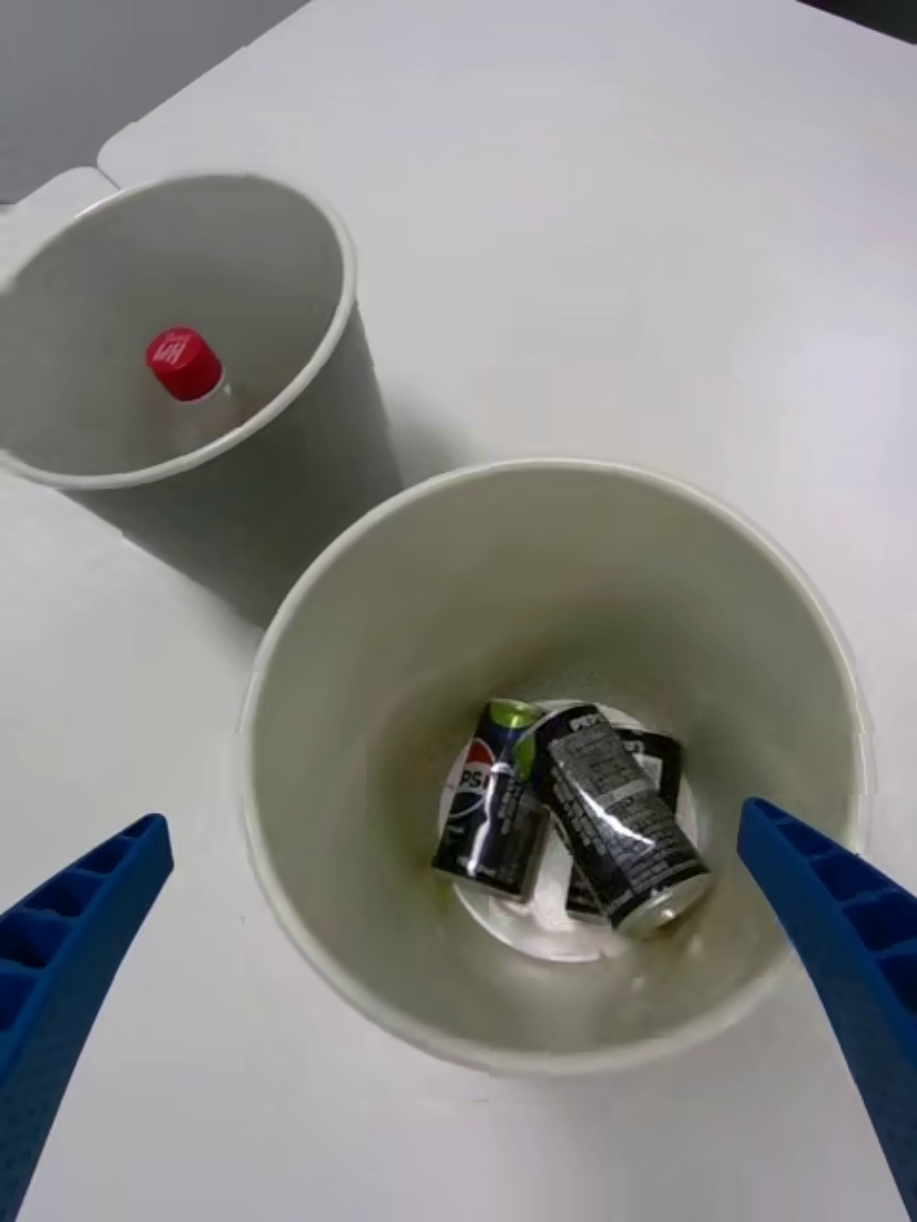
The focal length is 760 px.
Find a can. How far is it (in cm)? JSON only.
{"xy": [635, 860], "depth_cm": 34.3}
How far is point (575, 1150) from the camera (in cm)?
38.1
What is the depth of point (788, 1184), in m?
0.359
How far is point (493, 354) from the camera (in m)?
0.610
